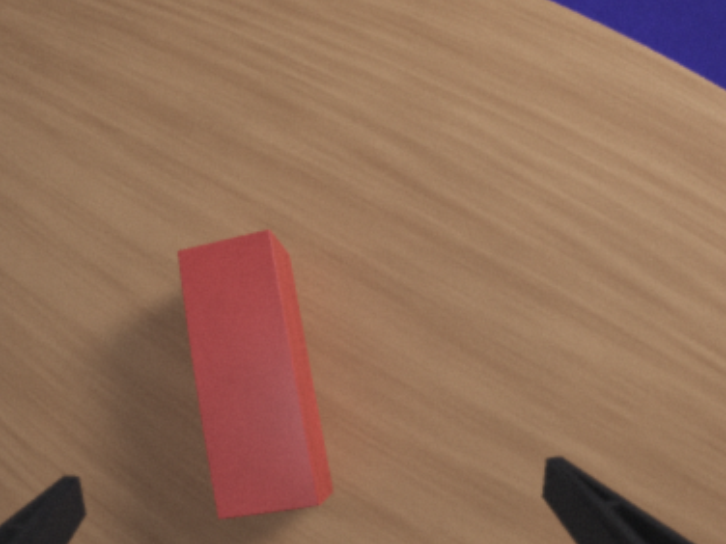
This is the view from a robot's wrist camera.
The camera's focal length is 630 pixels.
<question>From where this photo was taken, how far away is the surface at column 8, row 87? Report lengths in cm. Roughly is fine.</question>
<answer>About 31 cm from the camera.</answer>
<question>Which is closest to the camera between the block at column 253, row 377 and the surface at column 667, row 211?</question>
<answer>That would be the block at column 253, row 377.</answer>
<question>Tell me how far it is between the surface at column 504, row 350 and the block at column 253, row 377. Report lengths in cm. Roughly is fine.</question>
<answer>Estimated: 10 cm.</answer>
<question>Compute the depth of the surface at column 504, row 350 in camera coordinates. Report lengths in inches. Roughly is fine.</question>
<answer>Somewhere near 10 in.</answer>
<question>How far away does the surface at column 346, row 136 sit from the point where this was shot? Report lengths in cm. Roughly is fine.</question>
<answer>Close to 28 cm.</answer>
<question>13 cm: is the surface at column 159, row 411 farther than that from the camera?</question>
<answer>yes</answer>
